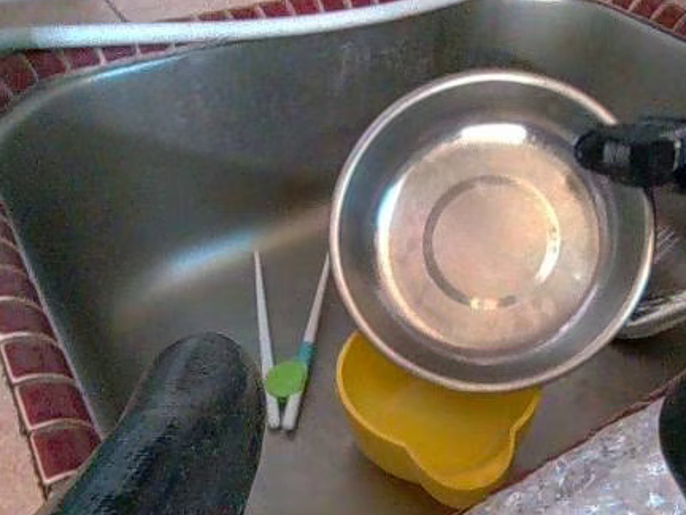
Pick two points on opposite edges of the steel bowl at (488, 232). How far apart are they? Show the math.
Real span: about 16.7 cm
Opposite edges: (422, 86), (554, 377)
Apparent span = sqrt((554 - 422)^2 + (377 - 86)^2) = 320 px
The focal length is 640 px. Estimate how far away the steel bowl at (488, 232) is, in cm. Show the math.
Depth = focal length * real span / apparent span = 640 * 16.7 / 320 = 33.4 cm
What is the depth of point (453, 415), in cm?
35.3
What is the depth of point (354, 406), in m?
0.330
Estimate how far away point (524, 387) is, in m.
0.316
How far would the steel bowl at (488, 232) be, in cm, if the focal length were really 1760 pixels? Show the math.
Depth = focal length * real span / apparent span = 1760 * 16.7 / 320 = 91.8 cm
